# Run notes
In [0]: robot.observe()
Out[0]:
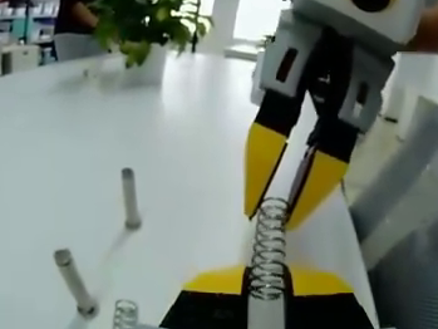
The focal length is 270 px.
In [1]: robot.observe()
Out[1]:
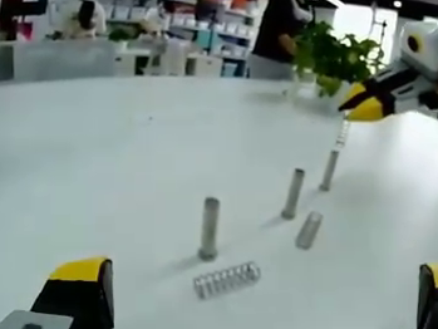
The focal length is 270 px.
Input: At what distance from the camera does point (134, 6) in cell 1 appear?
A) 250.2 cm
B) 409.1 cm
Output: B
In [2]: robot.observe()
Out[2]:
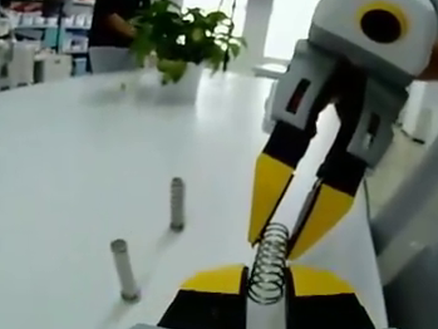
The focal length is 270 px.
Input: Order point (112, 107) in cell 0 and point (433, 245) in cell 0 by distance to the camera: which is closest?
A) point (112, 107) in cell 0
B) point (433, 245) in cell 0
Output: B
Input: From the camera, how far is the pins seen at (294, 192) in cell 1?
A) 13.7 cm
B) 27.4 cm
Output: B
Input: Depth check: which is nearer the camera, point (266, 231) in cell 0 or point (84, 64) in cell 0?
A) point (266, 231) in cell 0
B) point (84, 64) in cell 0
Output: A
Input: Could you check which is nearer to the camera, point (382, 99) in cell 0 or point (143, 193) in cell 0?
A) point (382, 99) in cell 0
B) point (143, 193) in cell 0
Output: A
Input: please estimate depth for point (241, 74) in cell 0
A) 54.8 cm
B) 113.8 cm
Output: B
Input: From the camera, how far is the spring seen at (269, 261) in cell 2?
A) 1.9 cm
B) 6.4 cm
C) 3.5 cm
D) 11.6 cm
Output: D
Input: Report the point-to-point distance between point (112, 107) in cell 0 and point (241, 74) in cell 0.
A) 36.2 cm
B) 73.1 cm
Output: B
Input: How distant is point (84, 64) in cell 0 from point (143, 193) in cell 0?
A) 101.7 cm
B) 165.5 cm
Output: A
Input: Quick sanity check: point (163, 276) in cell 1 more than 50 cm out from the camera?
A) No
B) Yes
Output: A
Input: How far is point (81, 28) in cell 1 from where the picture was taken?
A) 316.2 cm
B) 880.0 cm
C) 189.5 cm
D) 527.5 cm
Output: C
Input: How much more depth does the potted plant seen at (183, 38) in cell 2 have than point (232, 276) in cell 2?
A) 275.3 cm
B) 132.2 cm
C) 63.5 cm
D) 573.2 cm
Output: C
